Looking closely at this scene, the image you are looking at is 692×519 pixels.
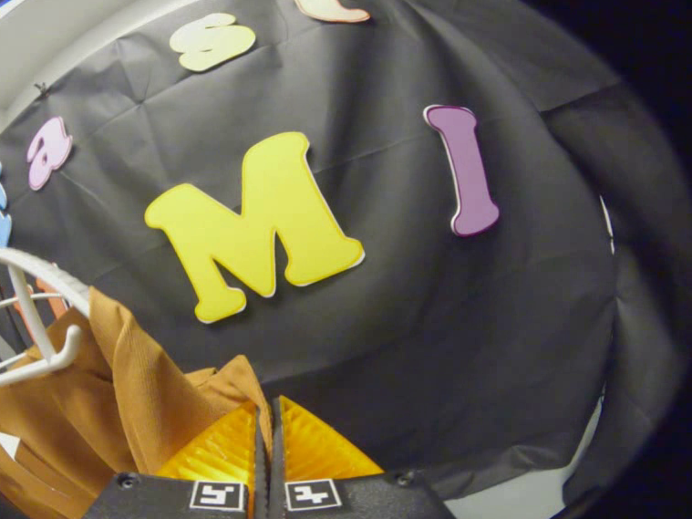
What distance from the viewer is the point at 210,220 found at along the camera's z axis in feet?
1.686

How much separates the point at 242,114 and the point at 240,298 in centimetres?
43.3

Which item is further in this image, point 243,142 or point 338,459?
point 243,142

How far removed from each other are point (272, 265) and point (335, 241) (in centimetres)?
12.6

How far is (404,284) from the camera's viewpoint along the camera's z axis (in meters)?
0.542

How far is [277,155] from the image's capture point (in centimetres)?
51.2

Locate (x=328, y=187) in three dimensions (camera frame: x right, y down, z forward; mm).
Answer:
(-26, -149, 522)

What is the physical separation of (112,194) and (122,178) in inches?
1.98

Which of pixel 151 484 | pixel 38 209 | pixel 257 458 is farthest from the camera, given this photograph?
pixel 38 209

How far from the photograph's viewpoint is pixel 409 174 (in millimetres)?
527

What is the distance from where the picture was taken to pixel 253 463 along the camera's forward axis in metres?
0.071

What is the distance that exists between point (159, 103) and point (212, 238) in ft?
1.390

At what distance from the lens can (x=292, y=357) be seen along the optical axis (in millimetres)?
536

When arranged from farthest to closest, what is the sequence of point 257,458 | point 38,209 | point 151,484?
point 38,209, point 257,458, point 151,484

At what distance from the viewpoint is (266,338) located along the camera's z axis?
53.2cm

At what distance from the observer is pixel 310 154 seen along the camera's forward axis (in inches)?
20.34

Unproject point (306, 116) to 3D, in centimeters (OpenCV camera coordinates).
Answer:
(-5.7, -32.3, 51.8)

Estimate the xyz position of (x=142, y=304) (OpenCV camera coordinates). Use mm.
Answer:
(-434, 105, 514)

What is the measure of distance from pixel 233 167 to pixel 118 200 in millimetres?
289

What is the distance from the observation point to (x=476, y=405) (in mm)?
589

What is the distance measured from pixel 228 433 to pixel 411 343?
0.512 metres

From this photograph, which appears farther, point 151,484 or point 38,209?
point 38,209
